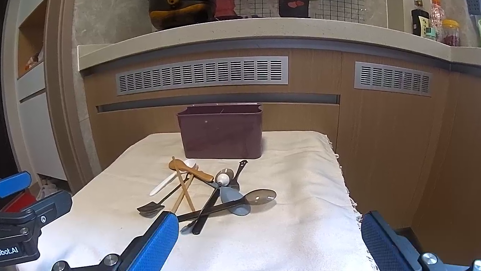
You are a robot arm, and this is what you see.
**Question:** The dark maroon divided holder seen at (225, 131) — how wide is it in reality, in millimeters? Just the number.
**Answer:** 182

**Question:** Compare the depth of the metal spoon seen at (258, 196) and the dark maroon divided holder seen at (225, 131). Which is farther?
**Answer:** dark maroon divided holder

